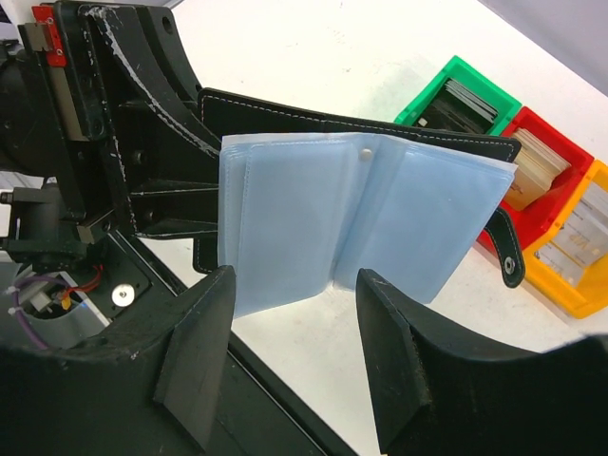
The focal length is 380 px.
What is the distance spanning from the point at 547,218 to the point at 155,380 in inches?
21.12

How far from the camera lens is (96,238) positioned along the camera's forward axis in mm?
170

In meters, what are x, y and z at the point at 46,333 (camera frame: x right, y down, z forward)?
(-0.327, 0.137, 0.473)

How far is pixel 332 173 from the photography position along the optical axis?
157mm

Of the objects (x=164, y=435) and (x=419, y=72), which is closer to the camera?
(x=164, y=435)

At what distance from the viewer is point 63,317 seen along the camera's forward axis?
18.83 inches

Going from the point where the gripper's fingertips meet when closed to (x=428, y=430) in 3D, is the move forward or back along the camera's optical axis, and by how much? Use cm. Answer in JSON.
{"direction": "back", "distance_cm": 8.0}

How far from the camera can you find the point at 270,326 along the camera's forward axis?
1.625 ft

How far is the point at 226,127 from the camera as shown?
0.172m

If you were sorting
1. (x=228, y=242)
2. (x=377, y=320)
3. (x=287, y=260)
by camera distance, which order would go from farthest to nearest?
1. (x=287, y=260)
2. (x=228, y=242)
3. (x=377, y=320)

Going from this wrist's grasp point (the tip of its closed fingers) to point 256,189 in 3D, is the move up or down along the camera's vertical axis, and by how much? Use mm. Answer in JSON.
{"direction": "up", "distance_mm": 33}

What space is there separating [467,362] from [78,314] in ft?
1.771

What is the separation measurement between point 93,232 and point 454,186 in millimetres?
166

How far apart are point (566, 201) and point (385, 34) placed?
389mm

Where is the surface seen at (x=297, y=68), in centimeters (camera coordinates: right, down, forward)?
(-0.7, -25.5, 60.4)

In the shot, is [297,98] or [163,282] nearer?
[163,282]

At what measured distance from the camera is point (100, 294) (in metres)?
0.484

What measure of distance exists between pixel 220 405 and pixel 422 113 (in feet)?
1.638

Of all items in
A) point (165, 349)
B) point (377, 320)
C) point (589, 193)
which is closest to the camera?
point (165, 349)

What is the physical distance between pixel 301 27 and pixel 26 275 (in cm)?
55.8

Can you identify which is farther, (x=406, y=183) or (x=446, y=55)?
(x=446, y=55)

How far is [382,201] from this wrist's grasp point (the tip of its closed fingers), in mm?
57

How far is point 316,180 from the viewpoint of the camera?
0.157m

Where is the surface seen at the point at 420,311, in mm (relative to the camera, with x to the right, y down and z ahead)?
(31, 22, 97)

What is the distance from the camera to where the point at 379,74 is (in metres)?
0.611

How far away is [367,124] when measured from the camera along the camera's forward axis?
0.163 metres

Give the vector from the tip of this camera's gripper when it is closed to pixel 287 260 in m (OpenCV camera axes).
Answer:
(-0.004, -0.002, 0.030)
